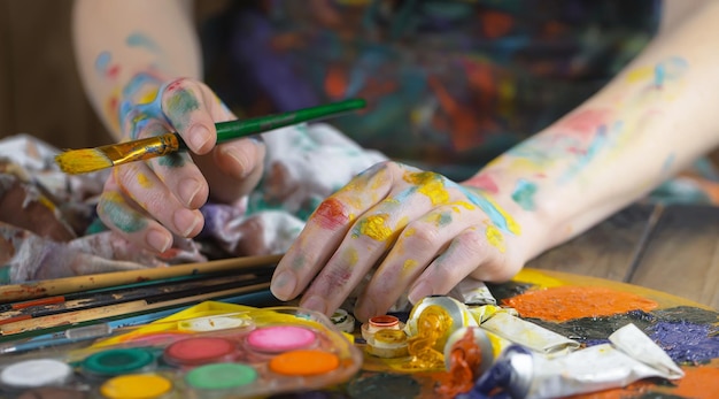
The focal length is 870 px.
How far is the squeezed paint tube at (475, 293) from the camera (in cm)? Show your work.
Opposite edges: (452, 290), (496, 304)
True size: about 3.8 cm
Size in the image = sqrt((496 - 452)^2 + (304 - 290)^2) = 46 px
Distance from the camera = focal length * true size / size in the image = 870 * 3.8 / 46 = 71.9 cm
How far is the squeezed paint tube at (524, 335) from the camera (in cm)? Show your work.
Opposite edges: (488, 318), (568, 351)
True size: about 6.0 cm
Size in the image = sqrt((568 - 488)^2 + (351 - 318)^2) = 87 px
Distance from the camera = focal length * true size / size in the image = 870 * 6.0 / 87 = 60.0 cm
